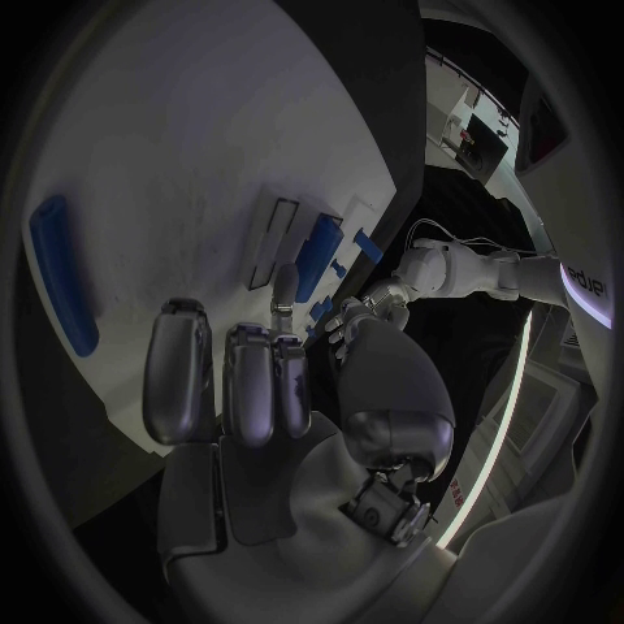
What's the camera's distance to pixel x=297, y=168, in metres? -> 0.089 metres
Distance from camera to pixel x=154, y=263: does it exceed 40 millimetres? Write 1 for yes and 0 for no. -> 1
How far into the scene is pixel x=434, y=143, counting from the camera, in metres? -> 0.901 metres
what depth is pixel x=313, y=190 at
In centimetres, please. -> 11.2 centimetres
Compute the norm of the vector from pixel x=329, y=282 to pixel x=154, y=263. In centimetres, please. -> 24.5 centimetres
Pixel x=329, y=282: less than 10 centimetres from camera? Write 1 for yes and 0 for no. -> 0
